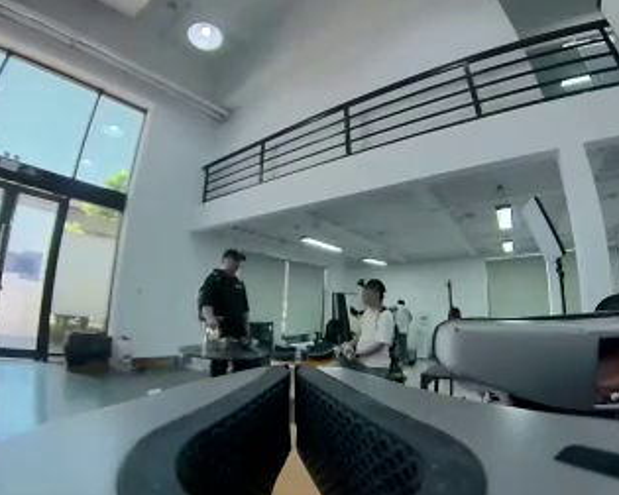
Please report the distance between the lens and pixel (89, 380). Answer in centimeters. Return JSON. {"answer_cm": 311.7}
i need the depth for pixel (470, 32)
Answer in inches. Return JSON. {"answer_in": 107.3}
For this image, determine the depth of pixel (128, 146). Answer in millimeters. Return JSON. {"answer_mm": 4508}
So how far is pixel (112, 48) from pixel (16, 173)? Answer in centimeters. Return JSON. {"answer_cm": 260.5}
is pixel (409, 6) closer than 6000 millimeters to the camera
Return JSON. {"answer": true}
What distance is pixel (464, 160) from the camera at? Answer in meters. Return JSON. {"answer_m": 2.578}
